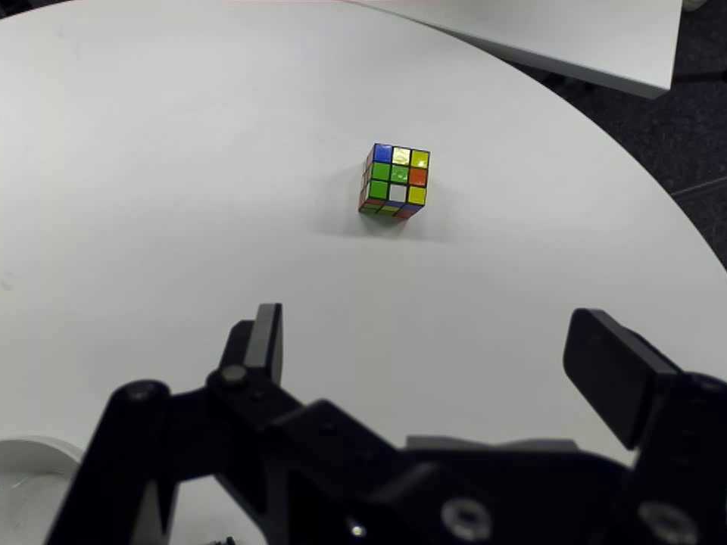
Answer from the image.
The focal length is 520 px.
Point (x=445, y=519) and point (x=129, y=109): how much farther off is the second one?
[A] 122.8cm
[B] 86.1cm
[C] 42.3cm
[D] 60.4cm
C
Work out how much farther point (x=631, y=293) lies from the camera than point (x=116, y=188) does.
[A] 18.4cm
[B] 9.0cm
B
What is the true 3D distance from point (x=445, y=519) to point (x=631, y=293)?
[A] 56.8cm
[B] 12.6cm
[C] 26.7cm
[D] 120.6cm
A
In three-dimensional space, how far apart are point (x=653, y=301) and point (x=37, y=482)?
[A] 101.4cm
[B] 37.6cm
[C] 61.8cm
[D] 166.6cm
C
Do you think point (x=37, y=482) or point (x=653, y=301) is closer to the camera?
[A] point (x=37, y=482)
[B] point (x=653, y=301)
A
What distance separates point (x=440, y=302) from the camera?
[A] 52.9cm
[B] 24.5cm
A
